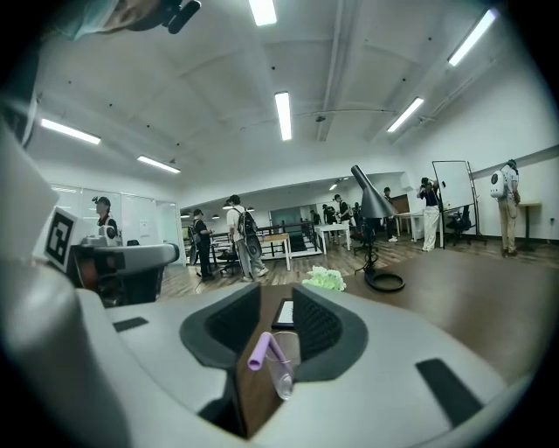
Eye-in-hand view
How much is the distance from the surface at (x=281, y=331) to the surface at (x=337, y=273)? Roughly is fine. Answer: about 0.3 m
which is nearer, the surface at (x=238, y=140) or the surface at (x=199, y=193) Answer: the surface at (x=238, y=140)
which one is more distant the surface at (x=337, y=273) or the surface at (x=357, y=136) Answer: the surface at (x=357, y=136)
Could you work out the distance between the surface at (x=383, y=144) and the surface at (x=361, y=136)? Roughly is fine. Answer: about 0.8 m
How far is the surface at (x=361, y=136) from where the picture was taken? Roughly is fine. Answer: about 3.4 m
